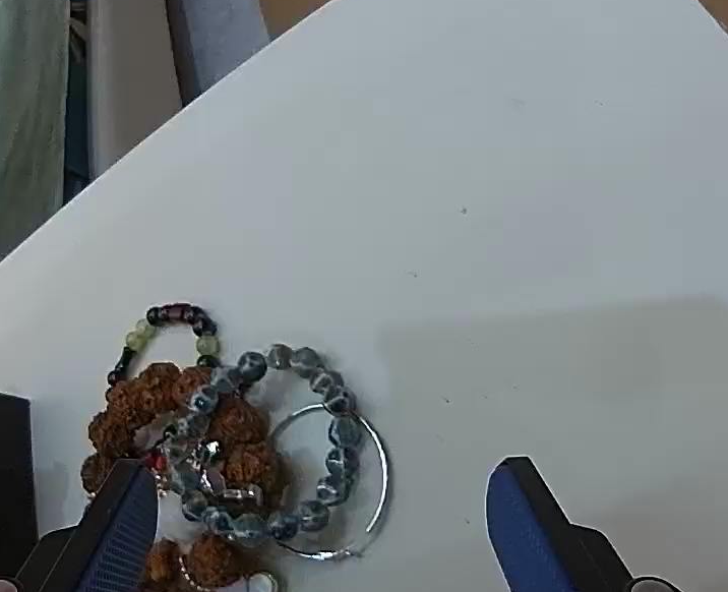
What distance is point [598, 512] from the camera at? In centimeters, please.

Approx. 14.6 centimeters.

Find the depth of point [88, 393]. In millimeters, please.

Approx. 257 millimeters.

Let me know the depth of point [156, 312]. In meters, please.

Approx. 0.240 meters.

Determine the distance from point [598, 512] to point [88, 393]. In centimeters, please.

Approx. 21.3 centimeters.

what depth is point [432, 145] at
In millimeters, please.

Approx. 202 millimeters.

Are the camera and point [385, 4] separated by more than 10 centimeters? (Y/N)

Y.

